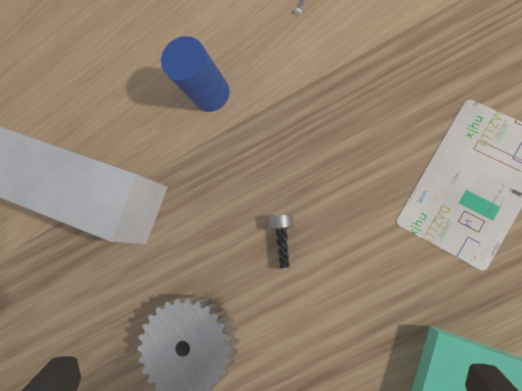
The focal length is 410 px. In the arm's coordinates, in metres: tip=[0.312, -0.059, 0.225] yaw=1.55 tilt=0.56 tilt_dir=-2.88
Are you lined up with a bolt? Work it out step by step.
Bolt: pixel (281, 236)
Where the gripper would land: (308, 310)
Gap right in the image: about -0.015 m
Gap up in the image: about 0.043 m
Image right, in the arm's axes = (cos(yaw), sin(yaw)) = (cos(1.55), sin(1.55)) = (0.021, 1.000)
Image up, in the arm's axes = (-sin(yaw), cos(yaw)) = (-1.000, 0.021)
Move = gap right * image right + gap up * image up = -0.015 * (0.021, 1.000) + 0.043 * (-1.000, 0.021) = (-0.043, -0.014) m
New position = tip + move = (0.312, -0.059) + (-0.043, -0.014) = (0.269, -0.073) m
Length of the move = sqrt((-0.043)^2 + (-0.014)^2) = 0.045 m
Lined up (within 0.02 m)? 0.045 >= 0.02, so no
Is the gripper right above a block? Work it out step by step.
Block: pixel (77, 189)
Where the gripper would land: (308, 310)
Gap right in the image: about -0.128 m
Gap up in the image: about 0.067 m
Image right, in the arm's axes = (cos(yaw), sin(yaw)) = (cos(1.55), sin(1.55)) = (0.021, 1.000)
Image up, in the arm's axes = (-sin(yaw), cos(yaw)) = (-1.000, 0.021)
Move = gap right * image right + gap up * image up = -0.128 * (0.021, 1.000) + 0.067 * (-1.000, 0.021) = (-0.070, -0.127) m
New position = tip + move = (0.312, -0.059) + (-0.070, -0.127) = (0.242, -0.186) m
Length of the move = sqrt((-0.070)^2 + (-0.127)^2) = 0.145 m
Lined up (within 0.02 m)? 0.145 >= 0.02, so no
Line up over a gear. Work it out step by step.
Gear: pixel (202, 339)
Where the gripper would land: (308, 310)
Gap right in the image: about -0.058 m
Gap up in the image: about -0.015 m
Image right, in the arm's axes = (cos(yaw), sin(yaw)) = (cos(1.55), sin(1.55)) = (0.021, 1.000)
Image up, in the arm's axes = (-sin(yaw), cos(yaw)) = (-1.000, 0.021)
Move = gap right * image right + gap up * image up = -0.058 * (0.021, 1.000) + (-0.015) * (-1.000, 0.021) = (0.014, -0.058) m
New position = tip + move = (0.312, -0.059) + (0.014, -0.058) = (0.326, -0.117) m
Length of the move = sqrt(0.014^2 + (-0.058)^2) = 0.060 m
Already lined up (within 0.02 m)? 0.060 >= 0.02, so no
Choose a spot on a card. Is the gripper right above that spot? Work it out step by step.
Card: pixel (470, 186)
Where the gripper would land: (308, 310)
Gap right in the image: about 0.093 m
Gap up in the image: about 0.072 m
Image right, in the arm's axes = (cos(yaw), sin(yaw)) = (cos(1.55), sin(1.55)) = (0.021, 1.000)
Image up, in the arm's axes = (-sin(yaw), cos(yaw)) = (-1.000, 0.021)
Move = gap right * image right + gap up * image up = 0.093 * (0.021, 1.000) + 0.072 * (-1.000, 0.021) = (-0.070, 0.095) m
New position = tip + move = (0.312, -0.059) + (-0.070, 0.095) = (0.242, 0.036) m
Length of the move = sqrt((-0.070)^2 + 0.095^2) = 0.118 m
Lined up (within 0.02 m)? 0.118 >= 0.02, so no
